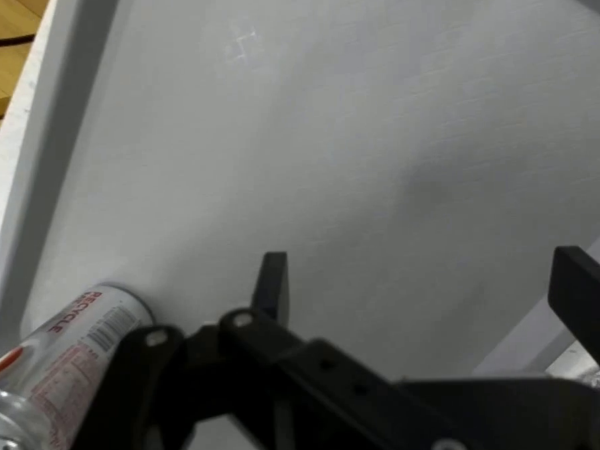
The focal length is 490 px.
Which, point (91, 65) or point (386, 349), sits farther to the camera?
point (386, 349)

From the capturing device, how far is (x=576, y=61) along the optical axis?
20.7cm

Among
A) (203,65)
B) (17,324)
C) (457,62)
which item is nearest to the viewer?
(457,62)

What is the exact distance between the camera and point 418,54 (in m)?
0.221

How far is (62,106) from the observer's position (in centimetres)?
26.6

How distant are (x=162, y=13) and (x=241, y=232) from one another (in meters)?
0.121

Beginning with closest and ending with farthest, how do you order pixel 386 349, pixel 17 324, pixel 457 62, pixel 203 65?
pixel 457 62 < pixel 203 65 < pixel 386 349 < pixel 17 324

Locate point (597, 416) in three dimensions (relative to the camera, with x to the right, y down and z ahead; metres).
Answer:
(0.045, 0.029, 0.072)

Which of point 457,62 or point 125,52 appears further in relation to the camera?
point 125,52

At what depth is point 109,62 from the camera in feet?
0.851

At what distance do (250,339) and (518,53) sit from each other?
0.181 meters

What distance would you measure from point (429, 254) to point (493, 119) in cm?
7.8

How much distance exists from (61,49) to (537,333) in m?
0.286

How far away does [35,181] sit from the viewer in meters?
0.286

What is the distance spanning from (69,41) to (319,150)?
5.26 inches

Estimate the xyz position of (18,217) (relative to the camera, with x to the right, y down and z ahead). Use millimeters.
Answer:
(-164, -4, 296)

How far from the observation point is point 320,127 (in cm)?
24.7

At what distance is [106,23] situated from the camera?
24.9 cm

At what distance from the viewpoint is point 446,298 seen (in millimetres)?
270

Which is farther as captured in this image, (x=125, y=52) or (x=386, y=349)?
(x=386, y=349)

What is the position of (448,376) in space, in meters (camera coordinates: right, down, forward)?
(0.090, 0.091, 0.293)

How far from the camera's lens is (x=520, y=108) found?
220mm

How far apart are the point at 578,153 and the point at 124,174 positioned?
0.240 m
